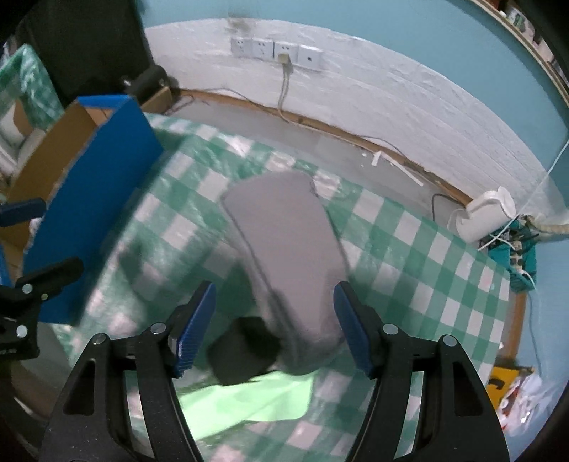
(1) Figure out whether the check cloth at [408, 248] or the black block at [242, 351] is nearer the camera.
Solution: black block
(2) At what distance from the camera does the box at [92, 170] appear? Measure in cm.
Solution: 17.9
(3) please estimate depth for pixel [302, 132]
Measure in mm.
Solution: 798
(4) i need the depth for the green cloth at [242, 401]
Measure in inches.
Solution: 6.5
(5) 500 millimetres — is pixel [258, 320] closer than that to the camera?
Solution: yes
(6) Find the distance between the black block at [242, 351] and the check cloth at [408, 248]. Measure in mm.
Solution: 225
